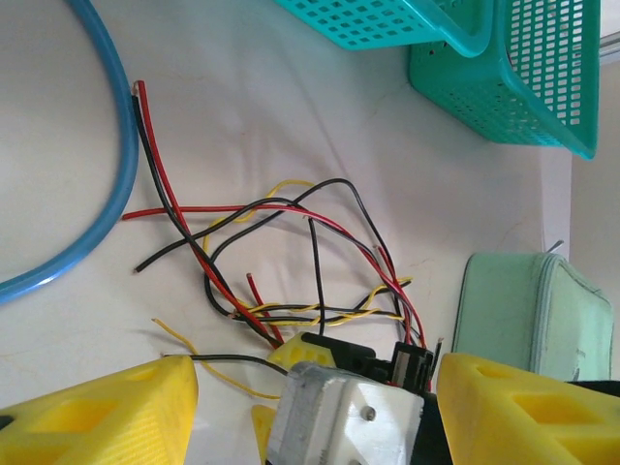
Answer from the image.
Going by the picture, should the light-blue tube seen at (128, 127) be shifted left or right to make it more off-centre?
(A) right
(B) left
B
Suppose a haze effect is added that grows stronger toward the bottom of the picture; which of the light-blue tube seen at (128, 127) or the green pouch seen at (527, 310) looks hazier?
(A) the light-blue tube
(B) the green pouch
B
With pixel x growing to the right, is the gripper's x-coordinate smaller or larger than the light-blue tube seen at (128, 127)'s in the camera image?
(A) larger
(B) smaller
A
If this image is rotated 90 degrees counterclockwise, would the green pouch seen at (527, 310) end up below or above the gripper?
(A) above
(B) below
A
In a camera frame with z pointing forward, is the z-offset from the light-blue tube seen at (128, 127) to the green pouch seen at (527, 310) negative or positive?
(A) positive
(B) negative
A
